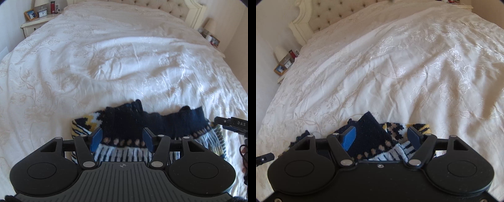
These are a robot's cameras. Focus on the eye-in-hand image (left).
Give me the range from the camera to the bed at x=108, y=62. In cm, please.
35.3 centimetres or so.
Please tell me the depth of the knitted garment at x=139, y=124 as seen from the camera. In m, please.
Maybe 0.246 metres.
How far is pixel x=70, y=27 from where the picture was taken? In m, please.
It's about 0.510 metres away.
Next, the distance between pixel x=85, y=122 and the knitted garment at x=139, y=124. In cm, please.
About 11.5 centimetres.
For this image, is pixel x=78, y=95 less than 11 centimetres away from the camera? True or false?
False
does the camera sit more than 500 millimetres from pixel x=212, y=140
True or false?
False
